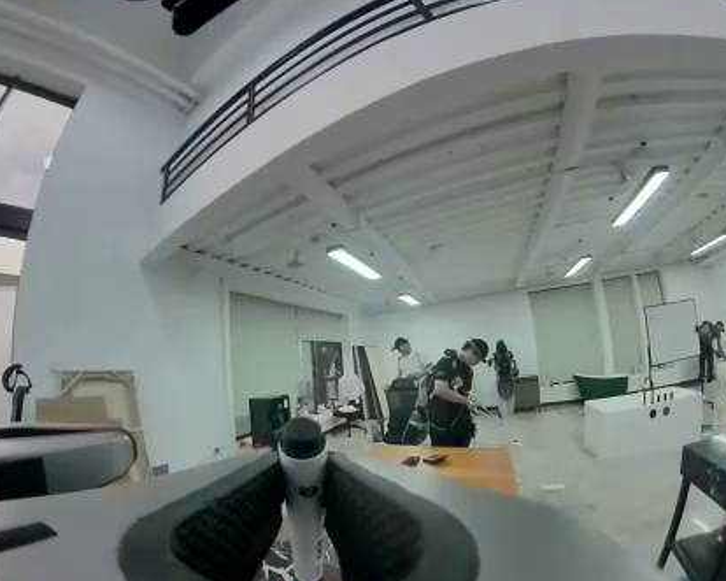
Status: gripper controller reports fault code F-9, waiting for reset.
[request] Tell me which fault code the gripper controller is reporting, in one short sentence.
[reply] The gripper controller is reporting fault code F-9.
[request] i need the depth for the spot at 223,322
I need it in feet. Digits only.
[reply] 10.3
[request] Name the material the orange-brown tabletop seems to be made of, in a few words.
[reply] Wood, by the look of it
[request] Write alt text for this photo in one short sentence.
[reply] People in dark caps stand in a white, high-ceilinged studio, seen past a gripper's dark fingers.
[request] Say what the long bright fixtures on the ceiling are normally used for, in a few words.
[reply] Lighting the room
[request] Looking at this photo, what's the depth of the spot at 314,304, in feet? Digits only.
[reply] 16.1
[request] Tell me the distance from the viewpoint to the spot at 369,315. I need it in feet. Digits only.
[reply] 19.1
